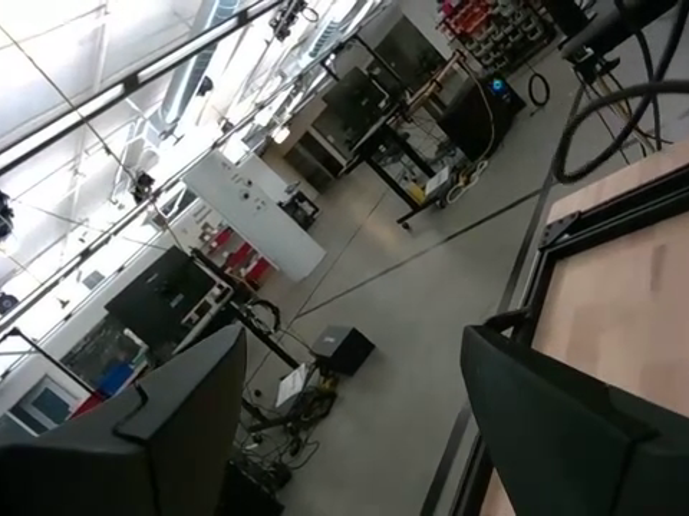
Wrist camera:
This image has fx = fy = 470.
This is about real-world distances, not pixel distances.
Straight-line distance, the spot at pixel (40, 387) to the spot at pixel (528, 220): 184in.
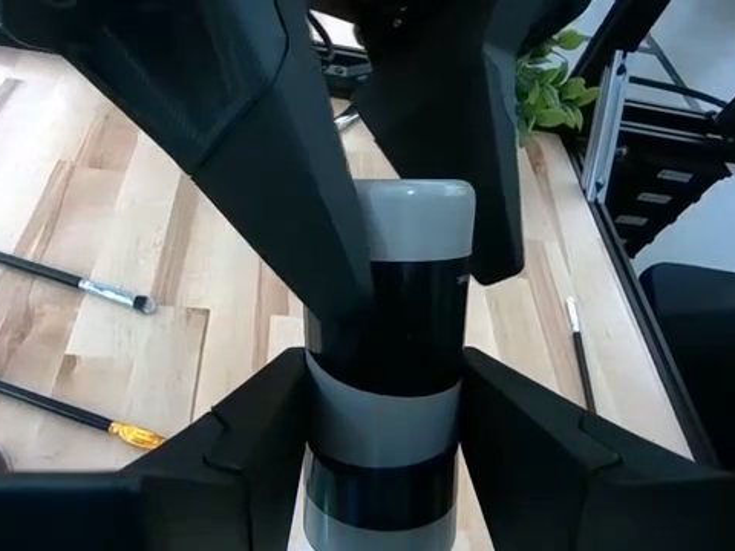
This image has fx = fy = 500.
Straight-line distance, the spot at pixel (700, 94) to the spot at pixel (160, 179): 28in.
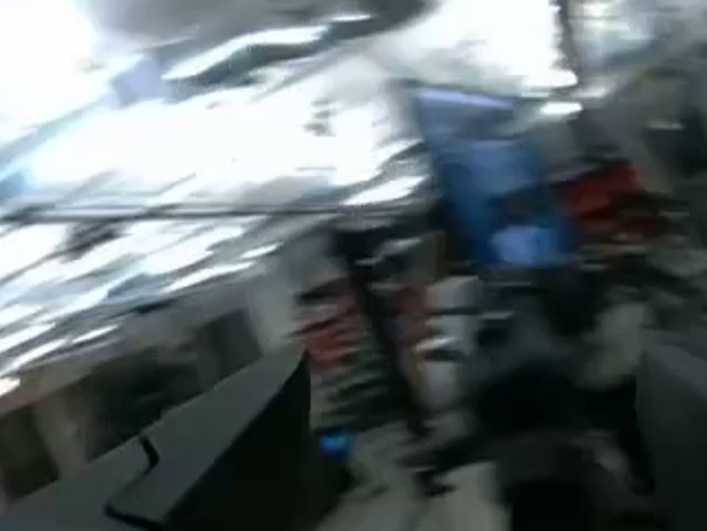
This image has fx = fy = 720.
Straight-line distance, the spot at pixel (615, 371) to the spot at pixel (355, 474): 170in.
